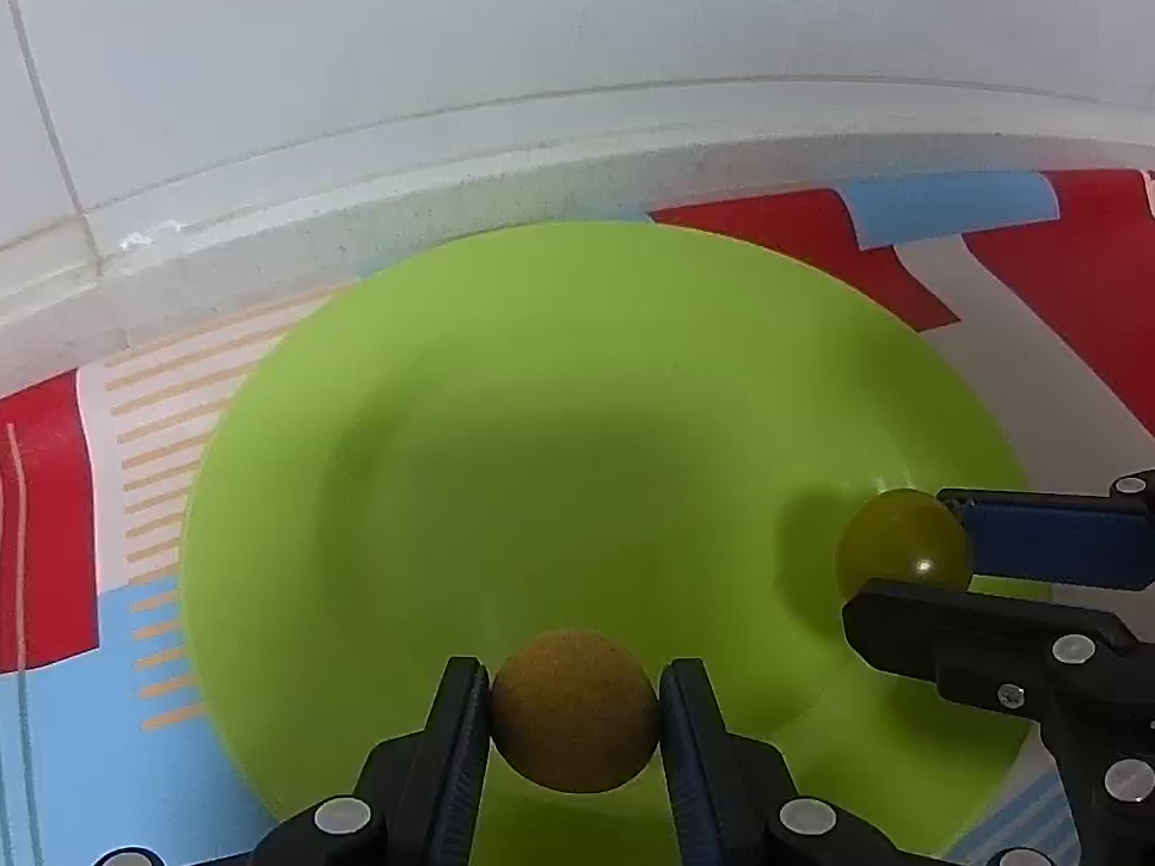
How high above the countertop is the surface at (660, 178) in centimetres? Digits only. 2.7
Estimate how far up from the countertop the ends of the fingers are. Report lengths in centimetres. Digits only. 2.8
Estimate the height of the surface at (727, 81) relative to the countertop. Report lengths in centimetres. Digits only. 5.7
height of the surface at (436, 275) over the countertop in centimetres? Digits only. 1.9
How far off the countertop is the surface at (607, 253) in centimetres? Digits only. 1.8
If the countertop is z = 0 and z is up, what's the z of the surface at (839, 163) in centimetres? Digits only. 2.5
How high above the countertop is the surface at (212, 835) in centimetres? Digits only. 0.0
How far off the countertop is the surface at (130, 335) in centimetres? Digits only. 1.8
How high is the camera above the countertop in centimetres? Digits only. 15.3
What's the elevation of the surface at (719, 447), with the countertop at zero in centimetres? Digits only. 0.0
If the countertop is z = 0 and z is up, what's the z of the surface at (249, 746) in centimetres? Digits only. 1.8
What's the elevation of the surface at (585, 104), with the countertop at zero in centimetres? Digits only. 5.3
